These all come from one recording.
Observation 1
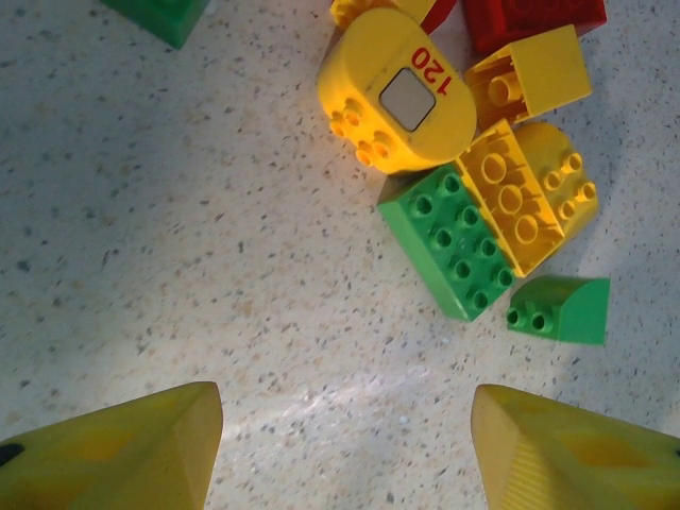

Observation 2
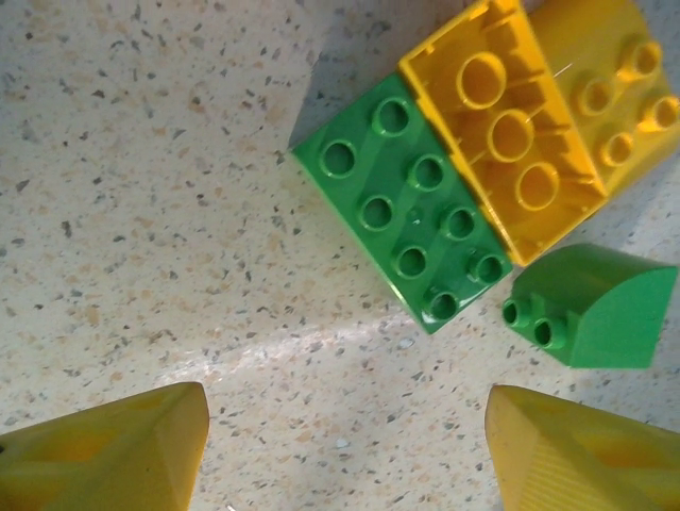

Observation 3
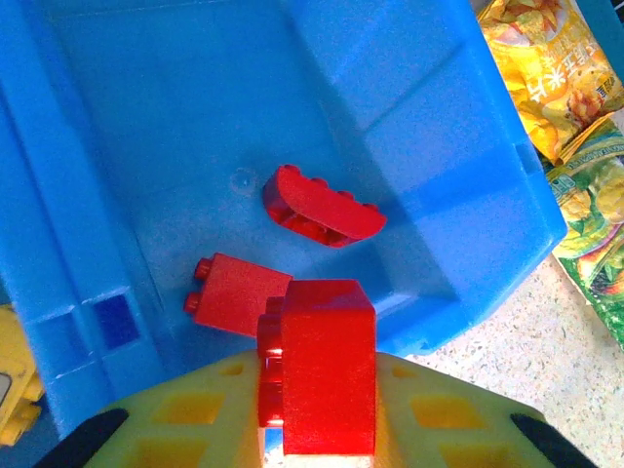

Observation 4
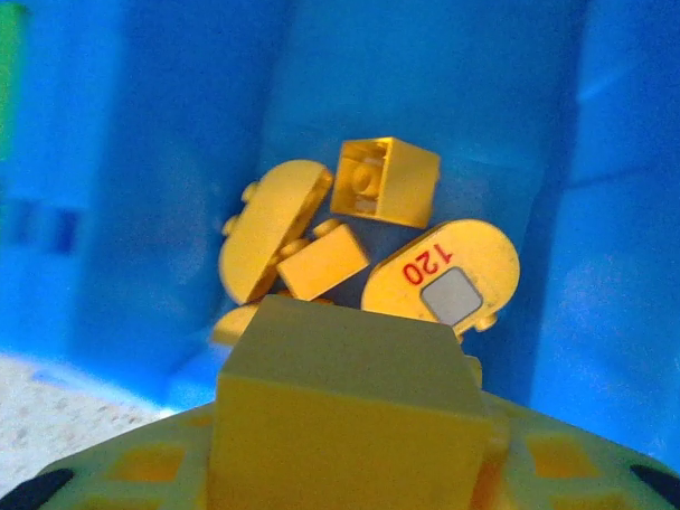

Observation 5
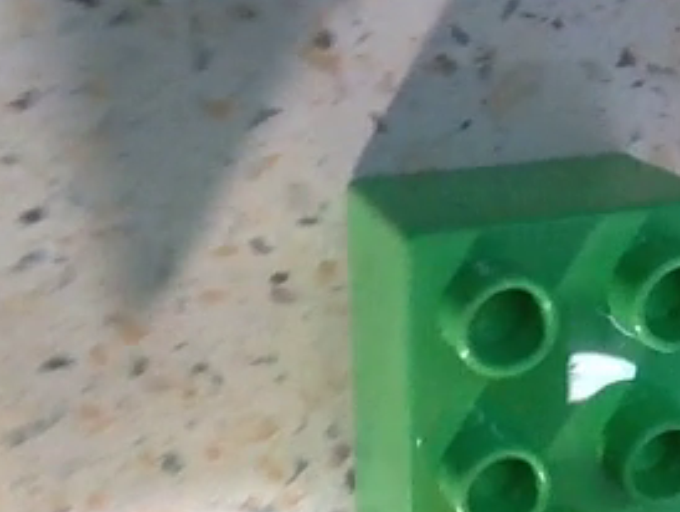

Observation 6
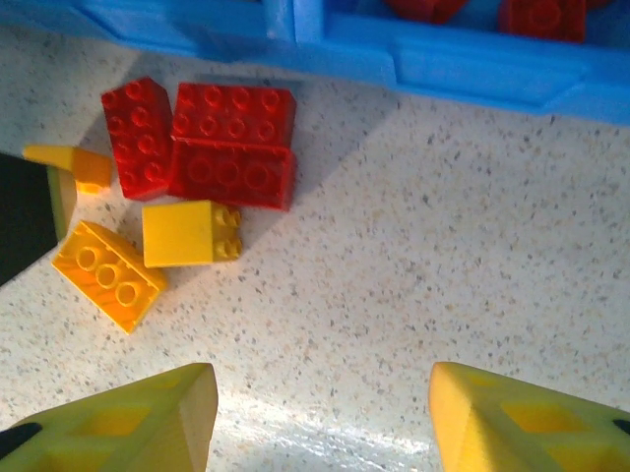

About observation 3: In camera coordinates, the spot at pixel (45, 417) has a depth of 16 cm.
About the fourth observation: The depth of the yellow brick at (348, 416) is 6 cm.
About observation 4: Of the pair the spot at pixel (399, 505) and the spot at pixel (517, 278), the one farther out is the spot at pixel (517, 278).
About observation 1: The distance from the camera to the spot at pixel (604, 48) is 23 cm.
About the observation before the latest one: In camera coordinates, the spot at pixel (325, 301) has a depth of 10 cm.
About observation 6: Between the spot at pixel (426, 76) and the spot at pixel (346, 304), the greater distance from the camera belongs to the spot at pixel (346, 304).
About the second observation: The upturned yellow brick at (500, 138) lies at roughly 11 cm from the camera.
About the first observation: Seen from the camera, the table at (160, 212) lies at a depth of 15 cm.
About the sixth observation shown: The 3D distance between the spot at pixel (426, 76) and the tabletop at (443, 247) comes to 8 cm.
